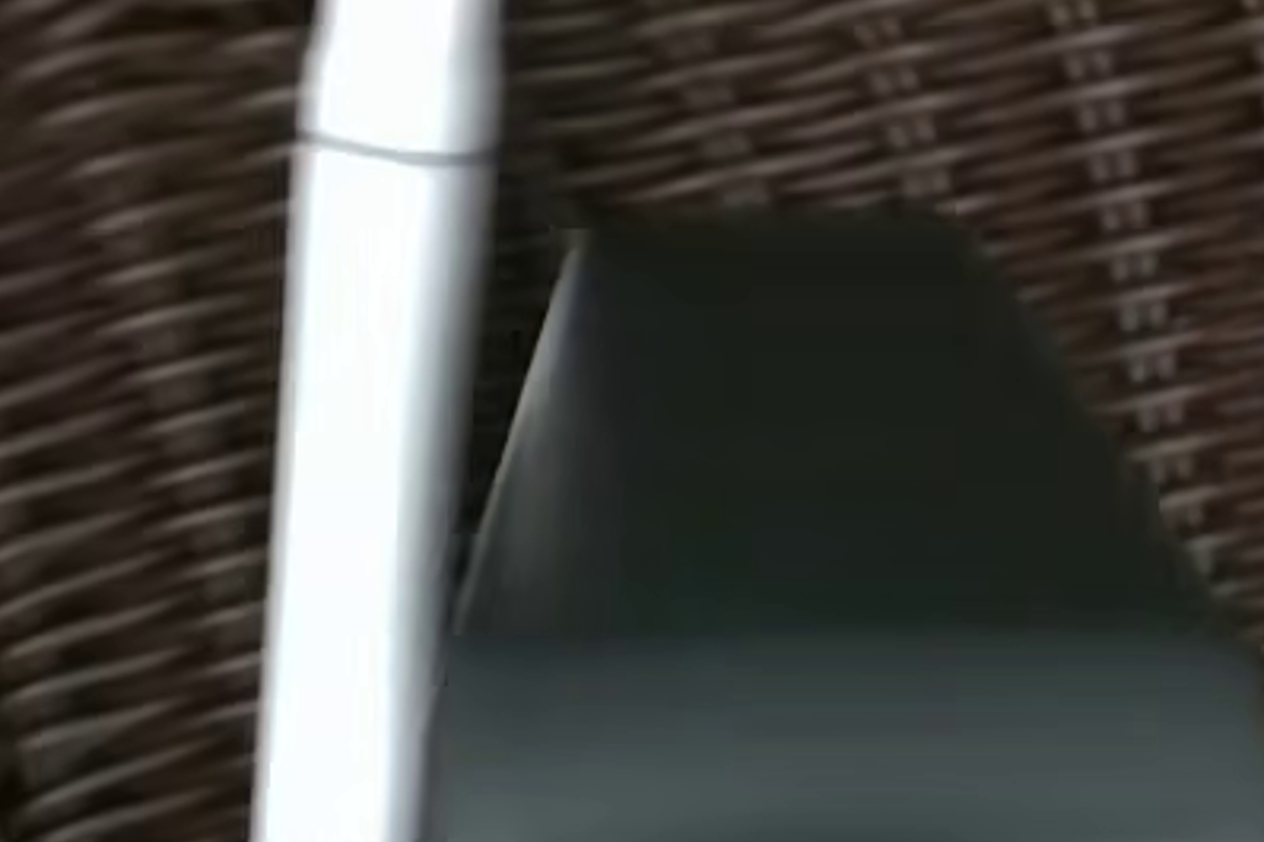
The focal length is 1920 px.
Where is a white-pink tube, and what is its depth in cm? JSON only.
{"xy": [373, 525], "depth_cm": 20.1}
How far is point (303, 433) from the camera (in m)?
0.200
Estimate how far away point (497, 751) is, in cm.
7.6
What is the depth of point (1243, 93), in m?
0.224
